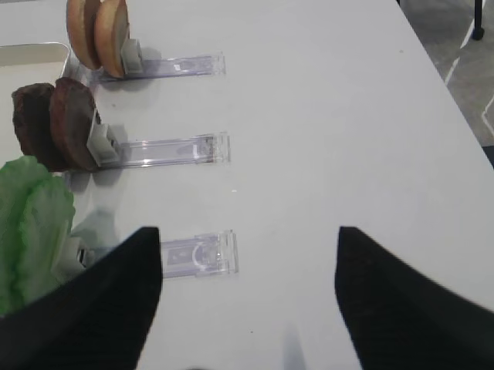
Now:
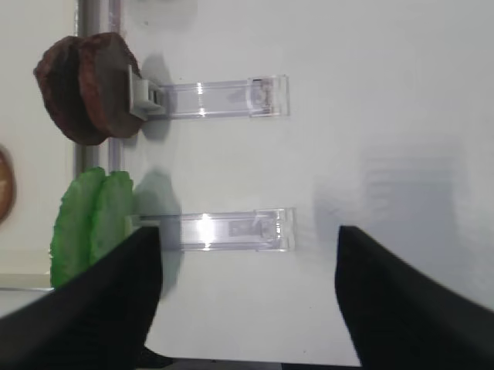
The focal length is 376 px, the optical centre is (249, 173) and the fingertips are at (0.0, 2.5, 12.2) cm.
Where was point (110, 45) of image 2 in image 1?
[82, 90]
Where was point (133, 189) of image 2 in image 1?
[74, 225]
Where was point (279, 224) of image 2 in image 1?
[220, 247]
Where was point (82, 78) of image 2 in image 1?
[53, 97]
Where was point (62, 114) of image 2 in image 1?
[27, 126]
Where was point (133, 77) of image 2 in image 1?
[96, 122]
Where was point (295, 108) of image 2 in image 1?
[235, 155]
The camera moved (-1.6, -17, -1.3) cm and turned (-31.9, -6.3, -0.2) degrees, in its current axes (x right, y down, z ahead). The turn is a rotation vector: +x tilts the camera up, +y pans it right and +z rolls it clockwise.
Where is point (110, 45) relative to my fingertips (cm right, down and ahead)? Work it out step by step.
Same point in image 1: (82, 90)
Lens distortion: small
With the camera's turn undone = (82, 90) rotated by (31.9, 6.3, 0.2) degrees = (82, -182)
Disparity in y = -182 - 45 = -227 px
Pixels from centre = -182 - 173 = -355 px
Depth = (focal length * move down - pixels from centre * move ahead) / disparity = (376 * (-17) - (-355) * (-1.3)) / (-227) = (-6392 - 461.5) / (-227) = -6853.5 / (-227) = 30.2 cm
Right of the camera ≈ -11.0 cm
Down from the camera ≈ -10.1 cm
From the fingertips = (right, down, depth) - fingertips = (-11.0, -10.1, 30.2) - (0.0, 2.5, 12.2) = (-11.0, -12.6, 18.0) cm
Between the fingers? no
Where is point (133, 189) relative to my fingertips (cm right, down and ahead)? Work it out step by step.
Same point in image 1: (74, 225)
Lens distortion: small
With the camera's turn undone = (74, 225) rotated by (31.9, 6.3, 0.2) degrees = (111, 7)
Disparity in y = 7 - 189 = -182 px
Pixels from centre = 7 - 173 = -166 px
Depth = (focal length * move down - pixels from centre * move ahead) / disparity = (376 * (-17) - (-166) * (-1.3)) / (-182) = (-6392 - 215.8) / (-182) = -6607.8 / (-182) = 36.3 cm
Right of the camera = (x - centre x) * depth / focal length = (133 - 249) * 36.3 / 376 = -11.2 cm
Down from the camera = (y - centre y) * depth / focal length = (189 - 173) * 36.3 / 376 = 1.5 cm
From the fingertips = (right, down, depth) - fingertips = (-11.2, 1.5, 36.3) - (0.0, 2.5, 12.2) = (-11.2, -1.0, 24.1) cm
Between the fingers? no
